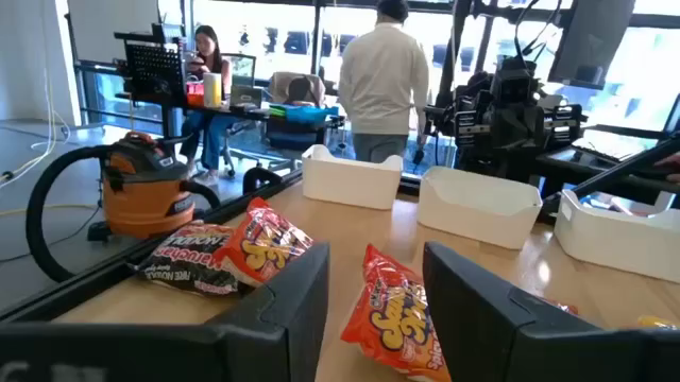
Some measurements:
Input: How much should the end effector move right or left, up or down, and forward or back to get to the orange-red Maruchan packet @ 390,328? Roughly is fine.
Output: Right 3 cm, down 14 cm, forward 13 cm.
Input: What's the distance between the gripper's fingertips and the red Maruchan Spicy Chicken packet @ 268,243? Roughly is fine.
Output: 27 cm.
